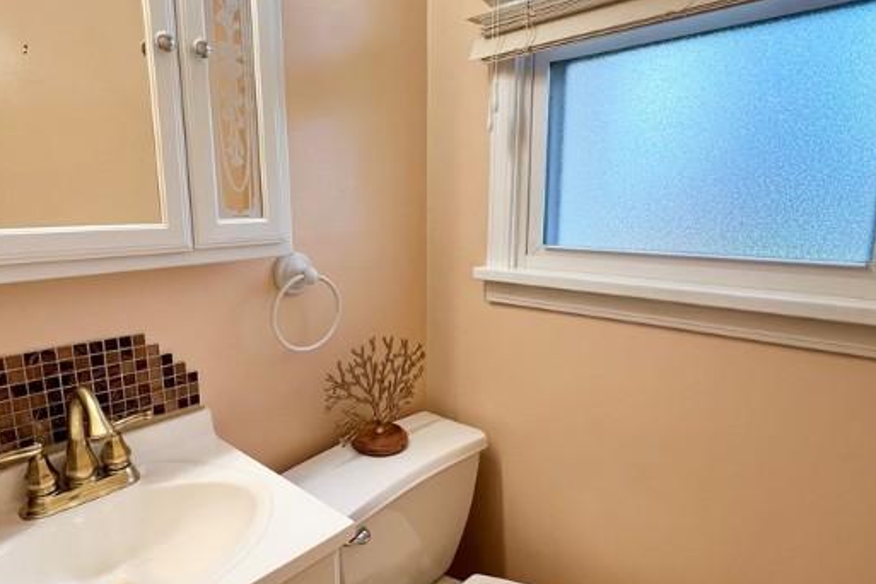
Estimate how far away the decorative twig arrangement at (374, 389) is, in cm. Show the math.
Edges: (374, 336), (374, 457)
Physical size ≈ 30.7 cm
Size in pixels = 457 − 336 = 121 px
Focal length ≈ 520 px
Depth = focal length × physical size ÷ size in pixels = 520 × 30.7 ÷ 121 = 131.9 cm
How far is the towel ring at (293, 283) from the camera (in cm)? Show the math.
Edges: (302, 253), (302, 355)
Physical size ≈ 21.6 cm
Size in pixels = 355 − 253 = 102 px
Depth = focal length × physical size ÷ size in pixels = 520 × 21.6 ÷ 102 = 110.1 cm
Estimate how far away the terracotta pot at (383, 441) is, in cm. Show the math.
Edges: (350, 442), (408, 439)
Physical size ≈ 13.4 cm
Size in pixels = √((408 − 350)² + (442 − 439)²) = 58 px
Depth = focal length × physical size ÷ size in pixels = 520 × 13.4 ÷ 58 = 120.1 cm
